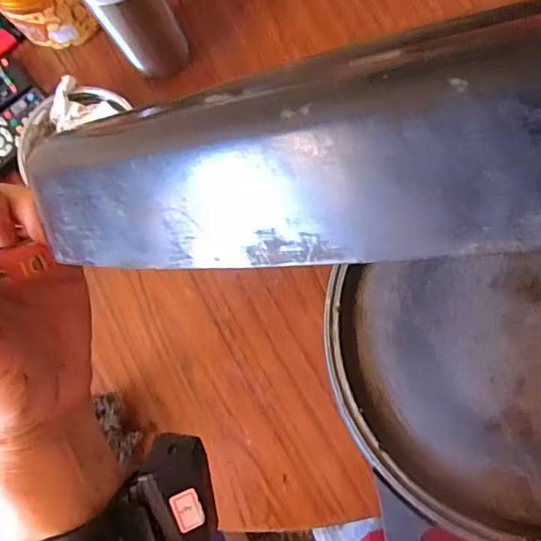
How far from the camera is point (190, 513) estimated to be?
0.291 m

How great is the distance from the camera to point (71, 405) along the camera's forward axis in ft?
0.924

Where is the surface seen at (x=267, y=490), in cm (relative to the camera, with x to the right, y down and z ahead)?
(-0.2, 21.1, 52.4)

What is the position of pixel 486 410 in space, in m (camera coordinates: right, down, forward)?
(0.177, 0.114, 0.431)

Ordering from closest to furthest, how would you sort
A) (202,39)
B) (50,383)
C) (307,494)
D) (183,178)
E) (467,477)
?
(183,178) → (50,383) → (467,477) → (307,494) → (202,39)

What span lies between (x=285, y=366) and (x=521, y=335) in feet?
0.730

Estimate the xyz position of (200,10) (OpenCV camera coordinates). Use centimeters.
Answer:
(-7.6, -28.5, 58.2)

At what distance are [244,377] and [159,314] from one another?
0.108 meters

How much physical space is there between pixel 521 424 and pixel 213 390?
283mm

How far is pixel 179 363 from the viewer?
0.550 m

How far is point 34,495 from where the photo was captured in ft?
0.876

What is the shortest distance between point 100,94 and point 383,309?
0.350 metres

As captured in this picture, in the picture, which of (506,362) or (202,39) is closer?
(506,362)

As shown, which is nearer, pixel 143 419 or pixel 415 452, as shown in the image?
pixel 415 452

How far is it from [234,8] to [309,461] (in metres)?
0.481

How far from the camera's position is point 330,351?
1.565 ft

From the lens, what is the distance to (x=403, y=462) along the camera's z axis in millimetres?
439

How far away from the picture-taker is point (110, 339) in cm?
55.2

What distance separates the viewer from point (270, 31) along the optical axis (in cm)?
57.3

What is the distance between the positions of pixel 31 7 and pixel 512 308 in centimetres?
53.0

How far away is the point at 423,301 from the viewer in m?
0.474

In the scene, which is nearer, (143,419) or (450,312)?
(450,312)

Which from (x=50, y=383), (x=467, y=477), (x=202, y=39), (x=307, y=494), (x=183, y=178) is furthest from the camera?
(x=202, y=39)
